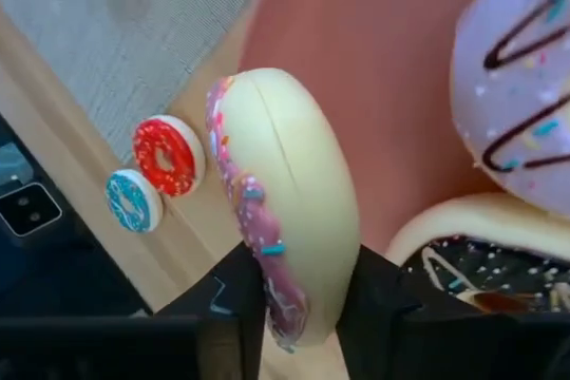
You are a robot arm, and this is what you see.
Operator: side-to-side offset of the pink-frosted donut seen at x=287, y=222 from fingertips
Give it in centimeters.
Robot: 0.6 centimeters to the left or so.
Operator: how far is the chocolate donut seen at x=493, y=274 off the gripper centerline, left or right? Give it in centimeters.
Robot: Probably 5.7 centimeters to the right.
Operator: For pointing straight at the pink-frosted donut seen at x=287, y=222, is the needed shift up or down in the camera frame?
Robot: Nudge it up.
Operator: Estimate the distance from the camera to the pink-frosted donut seen at x=287, y=222. Give it in centimeters.
Robot: Its depth is about 7.4 centimeters.
